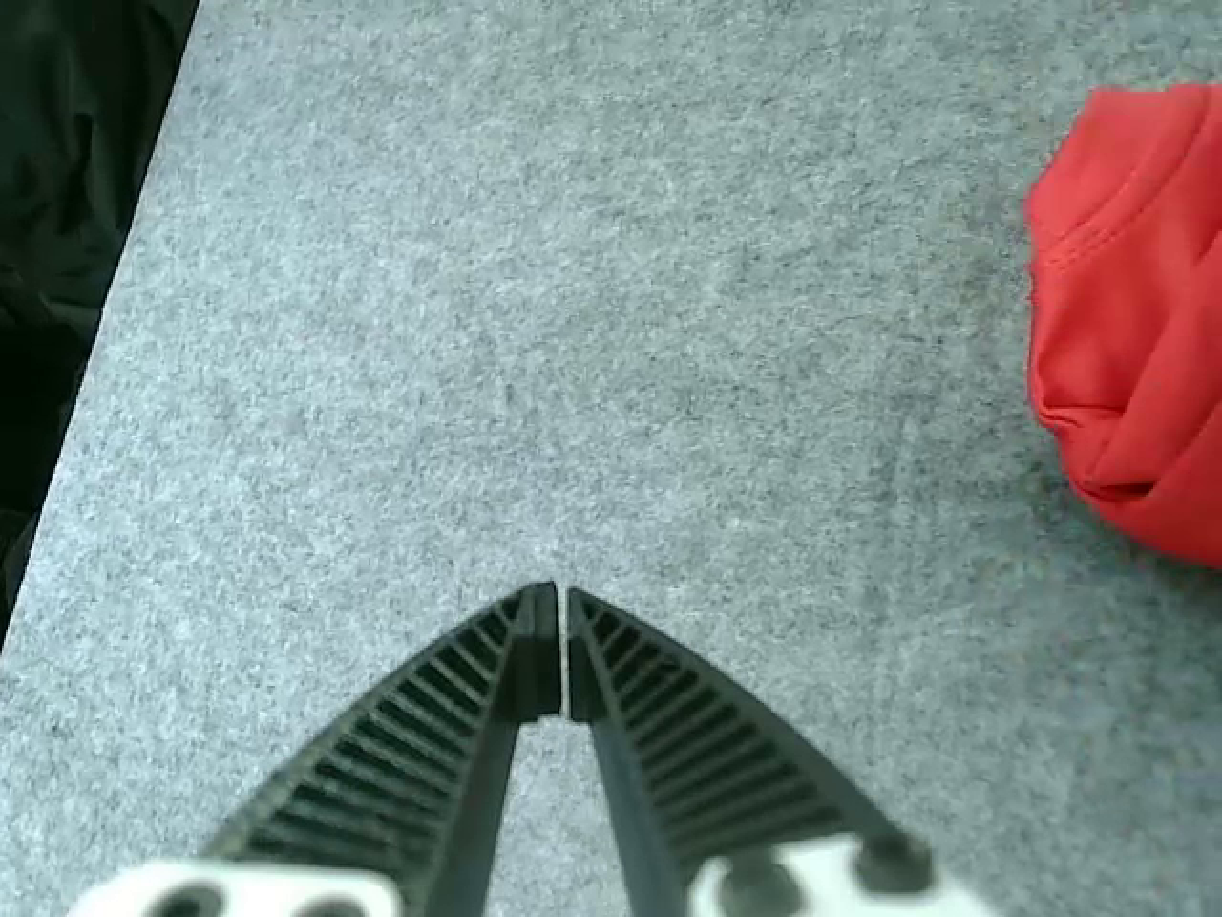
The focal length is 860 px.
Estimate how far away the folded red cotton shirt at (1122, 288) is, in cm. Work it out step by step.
Physical size ≈ 10.5 cm
Opposite edges: (1122, 90), (1122, 532)
Apparent size = 532 - 90 = 442 px
Depth = focal length · physical size / apparent size = 860 · 10.5 / 442 = 20.4 cm
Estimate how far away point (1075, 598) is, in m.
0.23
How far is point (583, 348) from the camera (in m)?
0.30
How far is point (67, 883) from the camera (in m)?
0.34
